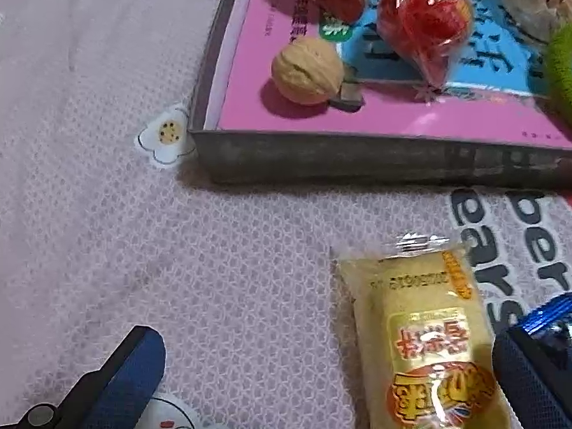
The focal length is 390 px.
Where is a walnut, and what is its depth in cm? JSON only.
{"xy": [307, 72], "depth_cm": 16.7}
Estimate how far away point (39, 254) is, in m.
0.141
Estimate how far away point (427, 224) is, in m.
0.167
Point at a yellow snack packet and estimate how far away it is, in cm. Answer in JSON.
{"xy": [431, 375], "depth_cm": 10.9}
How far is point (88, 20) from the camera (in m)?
0.216
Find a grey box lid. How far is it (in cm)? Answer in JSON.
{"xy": [439, 160], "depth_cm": 16.0}
